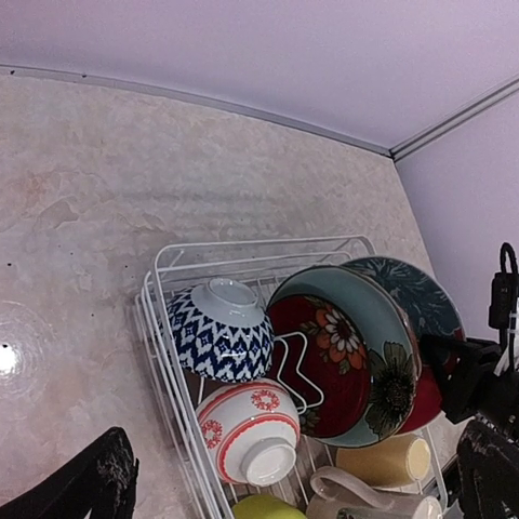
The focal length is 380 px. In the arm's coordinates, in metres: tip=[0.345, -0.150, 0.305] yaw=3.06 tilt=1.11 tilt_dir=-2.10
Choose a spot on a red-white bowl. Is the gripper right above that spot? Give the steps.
Red-white bowl: pixel (249, 421)
Where the gripper would land: (85, 433)
Gap right in the picture ≈ 0.111 m
Gap up in the picture ≈ 0.023 m
Picture right, in the arm's axes = (cos(yaw), sin(yaw)) = (cos(3.06), sin(3.06)) = (-0.997, 0.082)
Picture up, in the arm's axes = (-sin(yaw), cos(yaw)) = (-0.082, -0.997)
Move = gap right × picture right + gap up × picture up = 0.111 × (-0.997, 0.082) + 0.023 × (-0.082, -0.997) = (-0.113, -0.014) m
Goal = tip + move = (0.345, -0.150) + (-0.113, -0.014) = (0.232, -0.164) m
Length of the move = √((-0.113)² + (-0.014)²) = 0.114 m
Lined up (within 0.02 m)? 0.114 ≥ 0.02, so no
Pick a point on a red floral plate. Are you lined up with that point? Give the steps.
Red floral plate: pixel (333, 361)
Where the gripper would land: (85, 433)
Gap right in the picture ≈ 0.208 m
Gap up in the picture ≈ 0.085 m
Picture right, in the arm's axes = (cos(yaw), sin(yaw)) = (cos(3.06), sin(3.06)) = (-0.997, 0.082)
Picture up, in the arm's axes = (-sin(yaw), cos(yaw)) = (-0.082, -0.997)
Move = gap right × picture right + gap up × picture up = 0.208 × (-0.997, 0.082) + 0.085 × (-0.082, -0.997) = (-0.214, -0.068) m
Goal = tip + move = (0.345, -0.150) + (-0.214, -0.068) = (0.131, -0.218) m
Length of the move = √((-0.214)² + (-0.068)²) = 0.225 m
Lined up (within 0.02 m)? 0.225 ≥ 0.02, so no
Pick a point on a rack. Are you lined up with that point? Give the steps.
Rack: pixel (261, 264)
Where the gripper would land: (85, 433)
Gap right in the picture ≈ 0.198 m
Gap up in the picture ≈ 0.238 m
Picture right, in the arm's axes = (cos(yaw), sin(yaw)) = (cos(3.06), sin(3.06)) = (-0.997, 0.082)
Picture up, in the arm's axes = (-sin(yaw), cos(yaw)) = (-0.082, -0.997)
Move = gap right × picture right + gap up × picture up = 0.198 × (-0.997, 0.082) + 0.238 × (-0.082, -0.997) = (-0.217, -0.221) m
Goal = tip + move = (0.345, -0.150) + (-0.217, -0.221) = (0.128, -0.371) m
Length of the move = √((-0.217)² + (-0.221)²) = 0.310 m
Lined up (within 0.02 m)? 0.310 ≥ 0.02, so no
